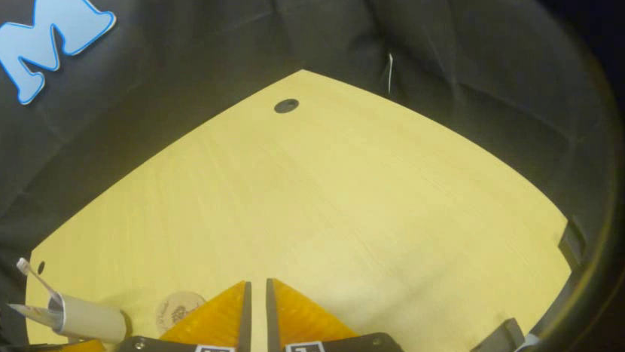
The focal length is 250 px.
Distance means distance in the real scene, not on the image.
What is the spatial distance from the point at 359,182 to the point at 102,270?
495 millimetres

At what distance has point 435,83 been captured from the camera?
52.5cm

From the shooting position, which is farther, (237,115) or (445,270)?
(237,115)

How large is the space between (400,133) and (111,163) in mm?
682

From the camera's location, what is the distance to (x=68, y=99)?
1.026ft

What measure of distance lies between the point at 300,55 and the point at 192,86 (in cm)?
30.3

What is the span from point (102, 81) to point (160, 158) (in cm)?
27.3

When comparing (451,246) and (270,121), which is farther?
(270,121)

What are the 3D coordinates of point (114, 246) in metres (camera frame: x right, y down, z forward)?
(-0.376, 0.162, 0.337)

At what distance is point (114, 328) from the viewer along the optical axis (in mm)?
175

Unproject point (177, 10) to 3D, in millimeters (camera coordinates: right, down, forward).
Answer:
(-256, -414, 345)

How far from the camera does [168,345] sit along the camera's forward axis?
0.056 m

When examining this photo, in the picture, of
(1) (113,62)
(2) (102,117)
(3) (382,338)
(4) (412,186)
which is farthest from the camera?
(2) (102,117)

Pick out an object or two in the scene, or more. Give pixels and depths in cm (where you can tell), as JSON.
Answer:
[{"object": "dark block", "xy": [497, 344]}, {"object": "cup", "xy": [90, 317], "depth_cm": 15.1}]

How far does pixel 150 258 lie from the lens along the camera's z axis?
306mm

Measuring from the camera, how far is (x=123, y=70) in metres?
0.364

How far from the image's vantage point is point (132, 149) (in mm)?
493

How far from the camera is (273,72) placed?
586mm
